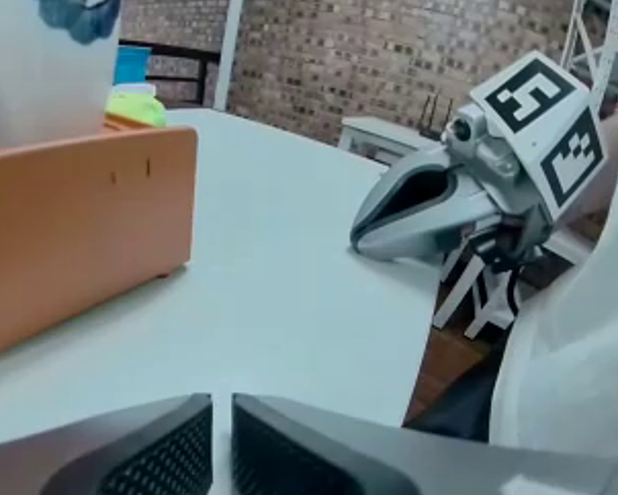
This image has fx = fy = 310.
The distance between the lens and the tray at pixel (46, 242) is 9.0 centimetres.
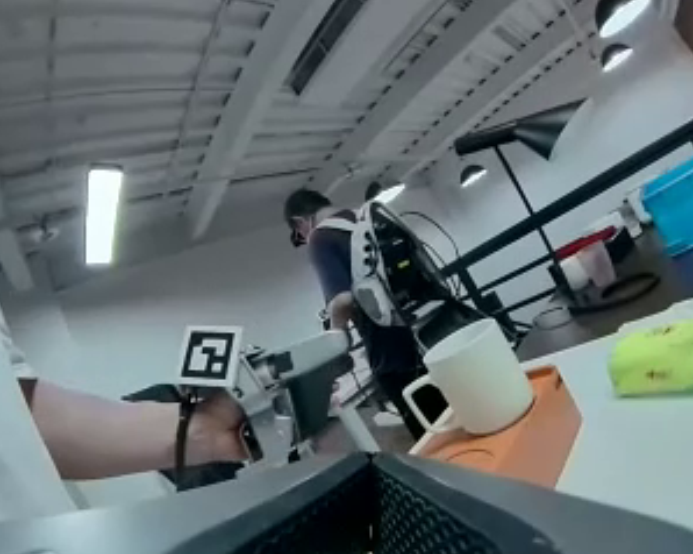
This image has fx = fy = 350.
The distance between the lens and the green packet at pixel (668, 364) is 27.2 centimetres.
